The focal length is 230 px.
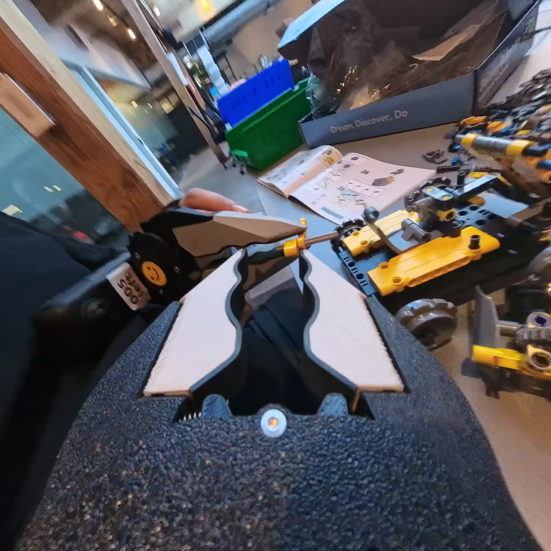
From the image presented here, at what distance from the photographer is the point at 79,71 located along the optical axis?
347.0 cm

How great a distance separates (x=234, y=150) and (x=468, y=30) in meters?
0.564

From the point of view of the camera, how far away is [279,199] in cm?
43.0

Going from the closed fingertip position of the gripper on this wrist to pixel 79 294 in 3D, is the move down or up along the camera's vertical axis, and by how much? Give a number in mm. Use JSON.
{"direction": "down", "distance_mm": 27}

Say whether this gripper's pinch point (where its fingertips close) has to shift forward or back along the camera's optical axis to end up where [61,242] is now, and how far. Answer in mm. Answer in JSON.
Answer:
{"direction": "forward", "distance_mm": 120}

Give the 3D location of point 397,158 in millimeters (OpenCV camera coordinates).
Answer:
(177, -170, 335)

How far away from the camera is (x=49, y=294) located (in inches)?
7.26

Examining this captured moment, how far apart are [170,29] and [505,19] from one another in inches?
269.24

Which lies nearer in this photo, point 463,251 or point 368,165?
point 463,251

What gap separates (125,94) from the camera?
4765 mm

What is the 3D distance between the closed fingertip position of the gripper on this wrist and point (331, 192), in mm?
235

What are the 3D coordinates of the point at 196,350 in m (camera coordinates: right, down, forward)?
(-0.025, 0.024, 0.073)

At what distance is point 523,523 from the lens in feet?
0.137

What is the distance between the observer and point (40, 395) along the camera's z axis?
0.133 meters

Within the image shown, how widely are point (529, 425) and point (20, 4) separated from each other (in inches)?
221.44

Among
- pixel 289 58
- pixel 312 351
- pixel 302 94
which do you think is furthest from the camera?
pixel 302 94

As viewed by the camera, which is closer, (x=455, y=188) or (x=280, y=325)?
(x=455, y=188)

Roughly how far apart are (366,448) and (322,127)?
1.816 feet

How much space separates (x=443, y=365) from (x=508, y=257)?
7.9 centimetres

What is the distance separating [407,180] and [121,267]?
0.327 metres

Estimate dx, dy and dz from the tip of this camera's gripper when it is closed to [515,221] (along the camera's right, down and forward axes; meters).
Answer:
(0.149, -0.019, -0.010)

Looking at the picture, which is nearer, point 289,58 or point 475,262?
point 475,262

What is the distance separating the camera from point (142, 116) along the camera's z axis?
16.213 ft

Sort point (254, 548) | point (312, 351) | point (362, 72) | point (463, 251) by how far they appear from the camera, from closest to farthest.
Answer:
point (254, 548)
point (312, 351)
point (463, 251)
point (362, 72)

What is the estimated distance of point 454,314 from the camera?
0.440 feet

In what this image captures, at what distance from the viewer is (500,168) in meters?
0.155

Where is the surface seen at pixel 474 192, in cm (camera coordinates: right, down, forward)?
(15.2, -6.3, 17.7)
